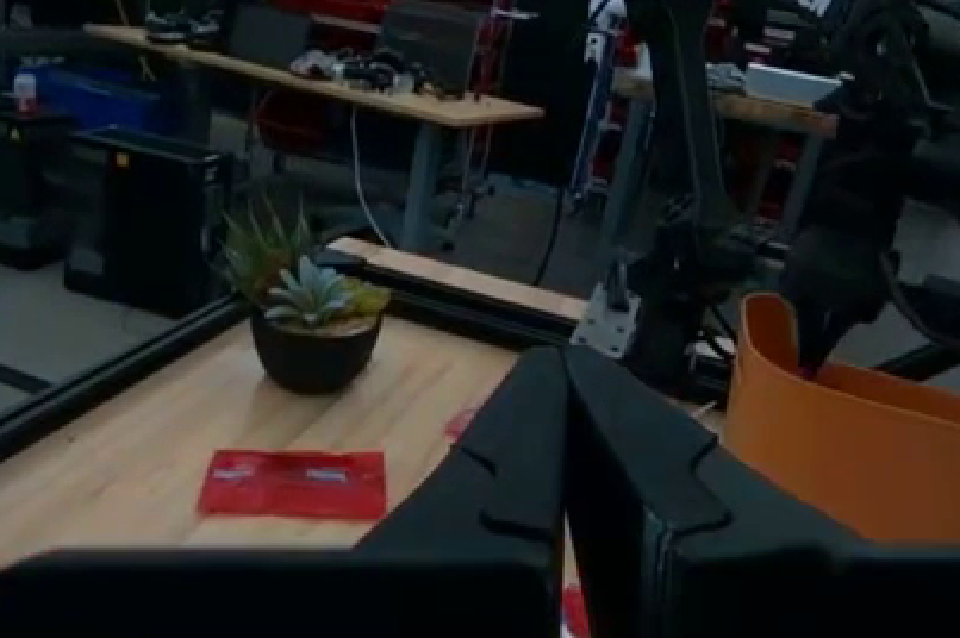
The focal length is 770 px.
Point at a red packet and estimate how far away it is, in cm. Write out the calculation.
Position in the image: (318, 484)
Opposite edges: (204, 483), (385, 487)
Apparent size = √((385 − 204)² + (487 − 483)²) = 181 px
True size ≈ 11.1 cm
Distance from the camera = focal length × true size / apparent size = 770 × 11.1 / 181 = 47.2 cm
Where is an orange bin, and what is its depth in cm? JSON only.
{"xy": [937, 467], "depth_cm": 46.7}
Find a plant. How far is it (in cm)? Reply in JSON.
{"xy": [265, 246], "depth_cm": 58.1}
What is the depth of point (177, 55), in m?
2.965
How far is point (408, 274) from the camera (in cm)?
82.1
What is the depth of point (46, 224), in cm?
267.2
